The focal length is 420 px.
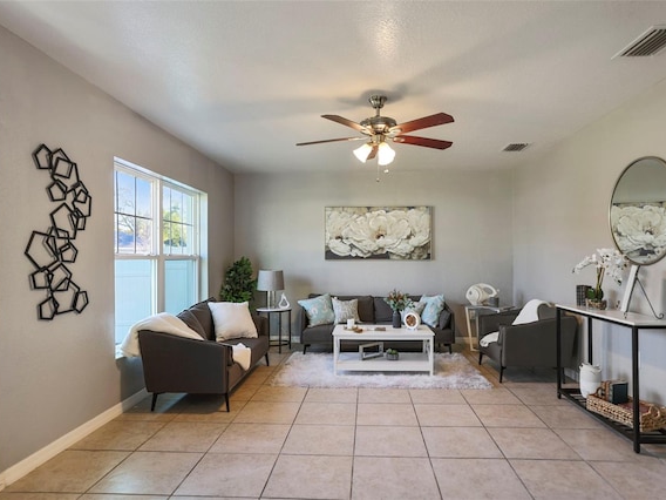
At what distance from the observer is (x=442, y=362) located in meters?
5.08

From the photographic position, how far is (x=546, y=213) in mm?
5026

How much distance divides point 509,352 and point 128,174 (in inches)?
162

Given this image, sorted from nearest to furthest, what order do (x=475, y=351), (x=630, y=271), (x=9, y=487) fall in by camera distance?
1. (x=9, y=487)
2. (x=630, y=271)
3. (x=475, y=351)

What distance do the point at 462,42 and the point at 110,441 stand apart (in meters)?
3.59

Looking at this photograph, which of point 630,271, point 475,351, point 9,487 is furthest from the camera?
point 475,351

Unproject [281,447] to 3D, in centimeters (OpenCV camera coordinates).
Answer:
(-35, 138, 291)

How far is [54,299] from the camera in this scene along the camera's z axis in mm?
2837

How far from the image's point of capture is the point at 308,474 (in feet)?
8.35

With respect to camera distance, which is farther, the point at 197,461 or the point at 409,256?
the point at 409,256

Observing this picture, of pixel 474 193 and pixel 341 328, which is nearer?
pixel 341 328

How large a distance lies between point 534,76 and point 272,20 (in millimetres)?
1904

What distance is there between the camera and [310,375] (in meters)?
4.62

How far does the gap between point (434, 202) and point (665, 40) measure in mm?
3939

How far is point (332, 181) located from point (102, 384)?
4155 millimetres

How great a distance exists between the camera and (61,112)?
2.94 m

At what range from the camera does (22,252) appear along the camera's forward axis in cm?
261

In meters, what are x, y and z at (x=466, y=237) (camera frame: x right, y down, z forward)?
(2.04, -0.19, 6.30)

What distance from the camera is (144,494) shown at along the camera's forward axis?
2.37 meters

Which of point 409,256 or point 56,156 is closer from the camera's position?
point 56,156

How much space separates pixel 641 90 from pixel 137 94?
402 cm

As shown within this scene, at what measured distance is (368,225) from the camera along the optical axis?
636 cm

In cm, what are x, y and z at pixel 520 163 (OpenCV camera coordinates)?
(266, -122, 580)
